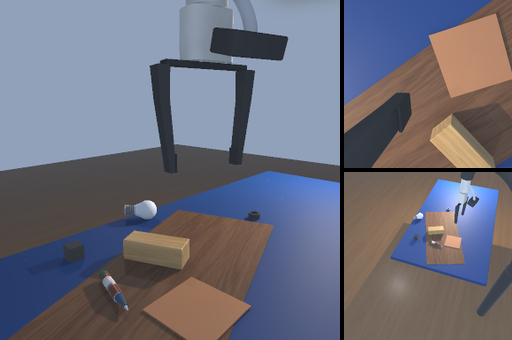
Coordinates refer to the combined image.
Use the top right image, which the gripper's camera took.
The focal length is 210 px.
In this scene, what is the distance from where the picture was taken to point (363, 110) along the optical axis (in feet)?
1.238

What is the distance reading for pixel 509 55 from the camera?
31.1cm

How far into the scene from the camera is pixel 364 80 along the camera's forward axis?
362 mm

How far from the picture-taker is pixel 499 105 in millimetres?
339

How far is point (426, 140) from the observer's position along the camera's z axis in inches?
14.89

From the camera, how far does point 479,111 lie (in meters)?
0.347

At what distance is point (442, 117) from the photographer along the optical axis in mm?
361

